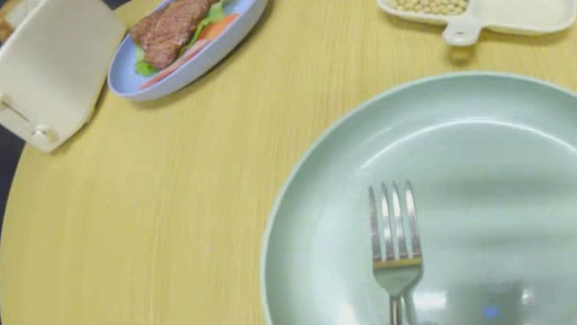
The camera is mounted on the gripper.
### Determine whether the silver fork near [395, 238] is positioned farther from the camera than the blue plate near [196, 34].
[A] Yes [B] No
[B]

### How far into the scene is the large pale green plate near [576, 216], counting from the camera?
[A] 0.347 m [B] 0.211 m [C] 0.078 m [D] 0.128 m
[D]

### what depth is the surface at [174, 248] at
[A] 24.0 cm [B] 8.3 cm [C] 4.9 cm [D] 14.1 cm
[A]

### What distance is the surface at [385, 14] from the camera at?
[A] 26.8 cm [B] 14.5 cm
[A]

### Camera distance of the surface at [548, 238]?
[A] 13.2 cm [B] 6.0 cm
[A]

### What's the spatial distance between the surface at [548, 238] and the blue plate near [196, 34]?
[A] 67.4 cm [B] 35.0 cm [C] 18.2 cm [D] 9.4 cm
[B]

